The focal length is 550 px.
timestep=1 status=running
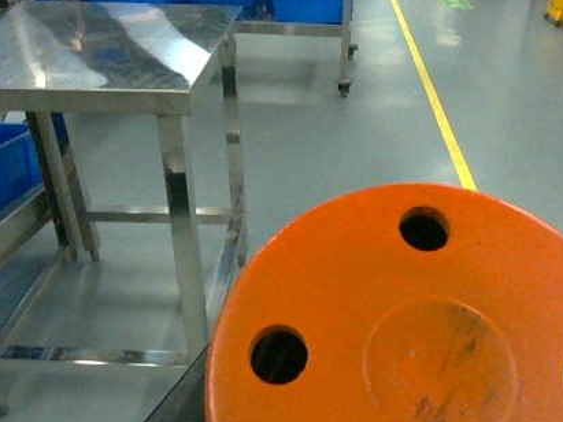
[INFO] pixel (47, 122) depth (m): 1.5
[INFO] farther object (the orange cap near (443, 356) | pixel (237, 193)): pixel (237, 193)
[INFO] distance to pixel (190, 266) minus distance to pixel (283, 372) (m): 0.9
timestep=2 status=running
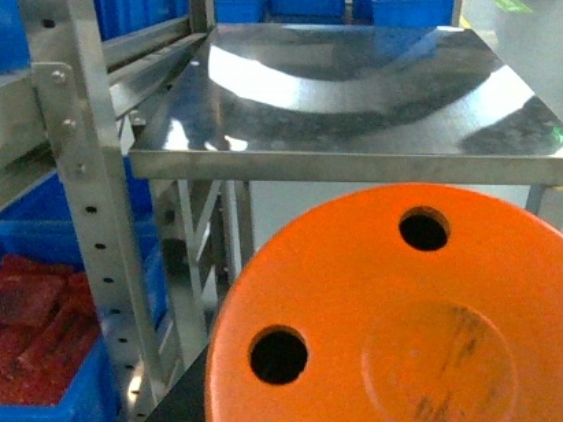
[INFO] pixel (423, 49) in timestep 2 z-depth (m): 1.0
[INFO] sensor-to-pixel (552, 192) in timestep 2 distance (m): 0.6
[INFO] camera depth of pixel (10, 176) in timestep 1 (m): 1.6
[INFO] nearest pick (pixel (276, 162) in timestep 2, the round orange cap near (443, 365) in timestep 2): round orange cap near (443, 365) in timestep 2
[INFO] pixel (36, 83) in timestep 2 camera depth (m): 0.5
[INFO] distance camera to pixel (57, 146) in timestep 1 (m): 1.5
